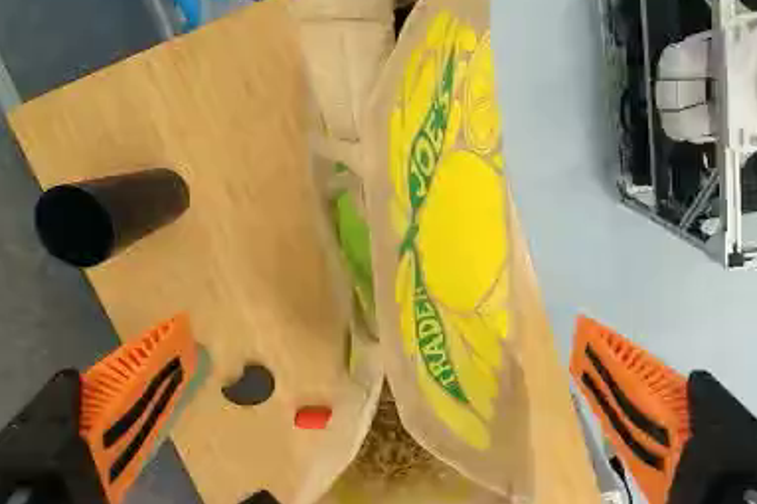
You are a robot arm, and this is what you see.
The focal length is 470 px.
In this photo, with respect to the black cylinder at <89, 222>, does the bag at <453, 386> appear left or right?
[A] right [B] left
A
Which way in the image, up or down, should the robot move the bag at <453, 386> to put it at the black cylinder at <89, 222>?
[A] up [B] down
A
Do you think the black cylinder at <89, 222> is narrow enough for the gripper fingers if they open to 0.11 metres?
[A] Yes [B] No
A
